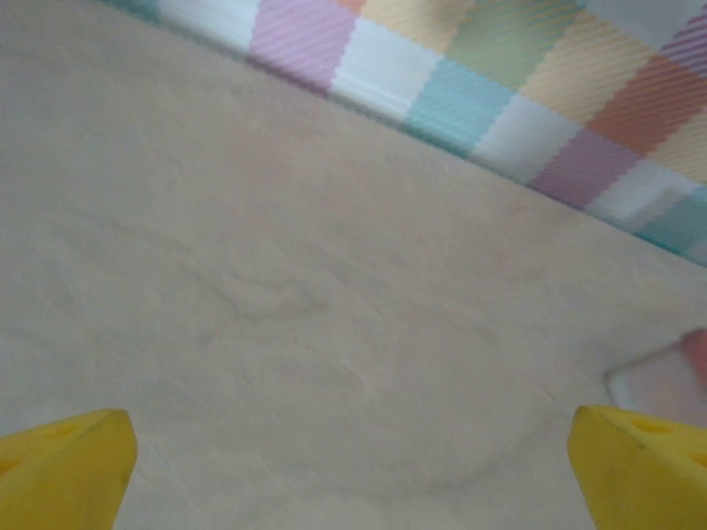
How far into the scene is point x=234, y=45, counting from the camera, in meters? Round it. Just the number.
0.42
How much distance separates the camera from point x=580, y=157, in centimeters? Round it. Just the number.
49
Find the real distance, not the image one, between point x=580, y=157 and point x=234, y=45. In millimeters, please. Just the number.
391
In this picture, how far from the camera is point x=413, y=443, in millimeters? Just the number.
267
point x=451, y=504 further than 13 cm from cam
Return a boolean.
true
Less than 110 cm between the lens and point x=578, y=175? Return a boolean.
true
